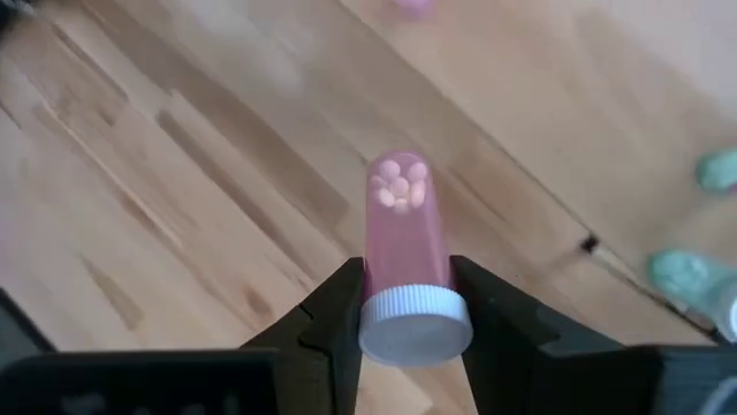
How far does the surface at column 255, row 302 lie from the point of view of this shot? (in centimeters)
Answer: 40.3 cm.
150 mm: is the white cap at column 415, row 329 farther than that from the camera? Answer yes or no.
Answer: No.
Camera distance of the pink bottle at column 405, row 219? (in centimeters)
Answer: 9.6 cm.
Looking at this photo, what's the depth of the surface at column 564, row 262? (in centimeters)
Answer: 33.6 cm.
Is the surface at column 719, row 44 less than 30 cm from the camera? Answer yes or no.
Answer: Yes.
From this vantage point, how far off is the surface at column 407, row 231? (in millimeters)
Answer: 94 mm.
